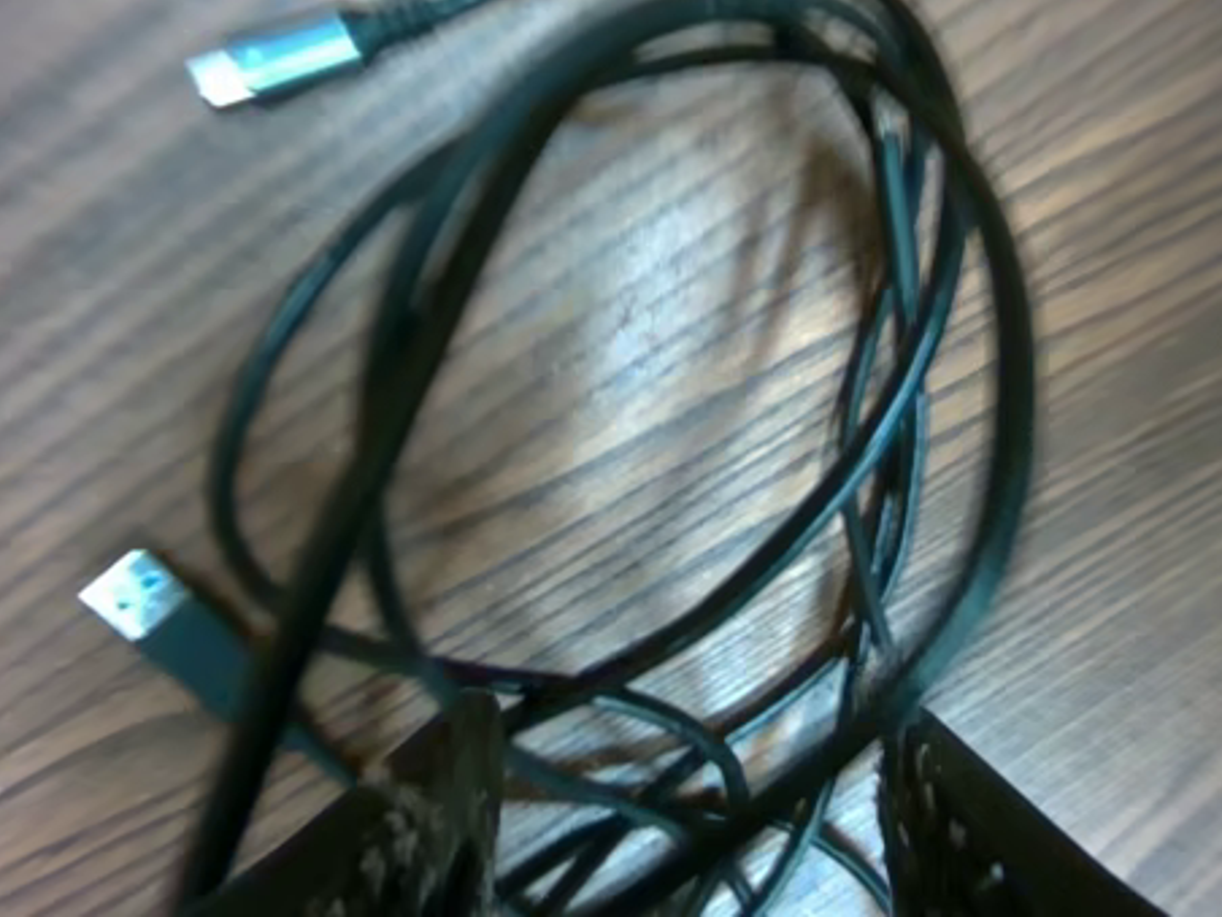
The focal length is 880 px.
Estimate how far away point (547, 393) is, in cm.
18.1
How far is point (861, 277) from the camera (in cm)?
19.4
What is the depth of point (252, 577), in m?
0.172
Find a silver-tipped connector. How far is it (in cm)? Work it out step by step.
Position in the image: (298, 52)
Opposite edges: (196, 87), (353, 35)
Span in pixels = sqrt((353 - 196)^2 + (87 - 35)^2) = 165 px
Actual span: about 2.9 cm
Distance = focal length * actual span / span in pixels = 880 * 2.9 / 165 = 15.5 cm
